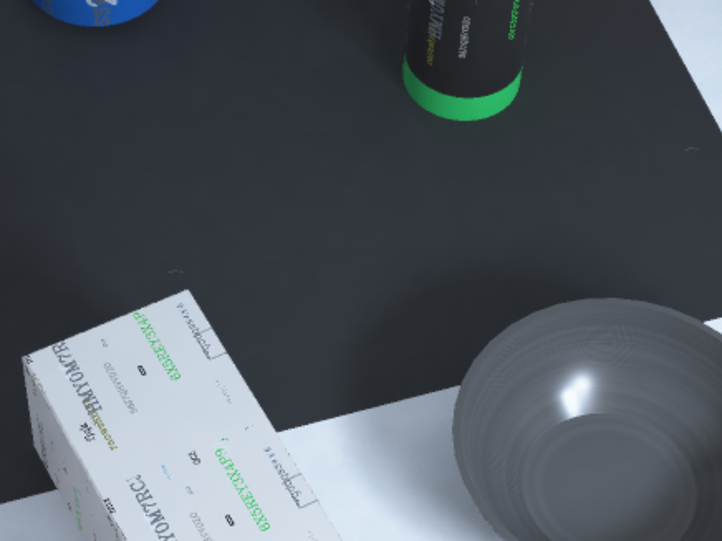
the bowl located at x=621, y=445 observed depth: 86.2 cm
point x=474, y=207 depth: 93.4 cm
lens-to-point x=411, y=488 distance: 85.2 cm
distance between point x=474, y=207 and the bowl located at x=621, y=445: 13.0 cm
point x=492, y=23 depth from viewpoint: 91.4 cm
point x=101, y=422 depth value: 78.9 cm
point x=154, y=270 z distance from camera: 90.7 cm
